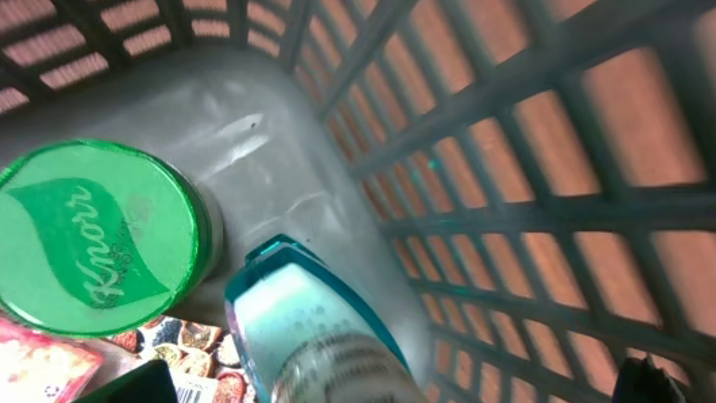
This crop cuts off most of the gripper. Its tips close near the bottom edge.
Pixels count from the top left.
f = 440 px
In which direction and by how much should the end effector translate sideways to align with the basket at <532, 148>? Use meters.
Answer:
0.034 meters right
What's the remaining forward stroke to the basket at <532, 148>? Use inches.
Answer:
~1.3 inches
